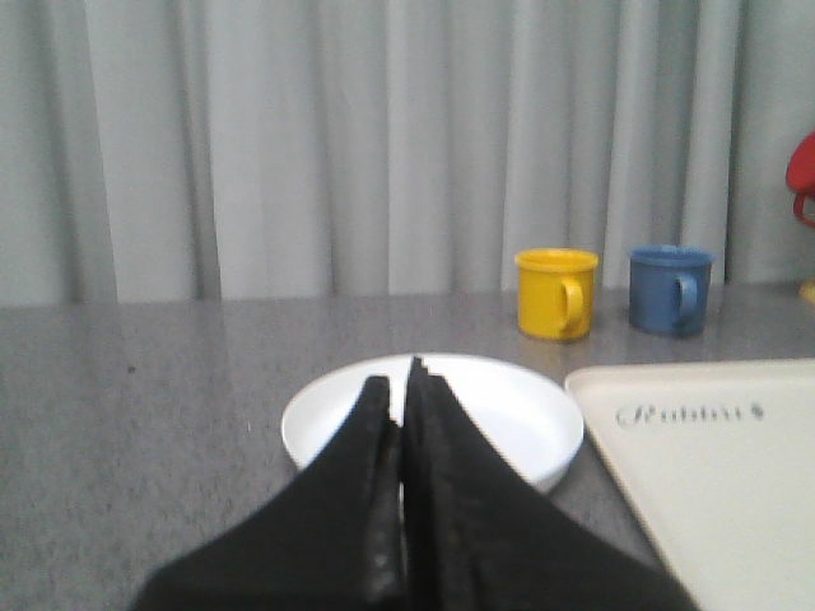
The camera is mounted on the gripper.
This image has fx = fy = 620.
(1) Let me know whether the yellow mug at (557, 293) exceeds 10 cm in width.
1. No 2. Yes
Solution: 1. No
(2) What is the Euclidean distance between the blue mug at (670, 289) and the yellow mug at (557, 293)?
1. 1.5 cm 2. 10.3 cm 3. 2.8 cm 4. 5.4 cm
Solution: 2. 10.3 cm
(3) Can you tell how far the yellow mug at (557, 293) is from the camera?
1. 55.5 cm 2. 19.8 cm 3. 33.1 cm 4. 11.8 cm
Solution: 1. 55.5 cm
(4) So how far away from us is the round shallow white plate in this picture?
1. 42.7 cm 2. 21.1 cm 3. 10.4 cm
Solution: 1. 42.7 cm
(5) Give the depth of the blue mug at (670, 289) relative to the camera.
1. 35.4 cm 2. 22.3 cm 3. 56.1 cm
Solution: 3. 56.1 cm
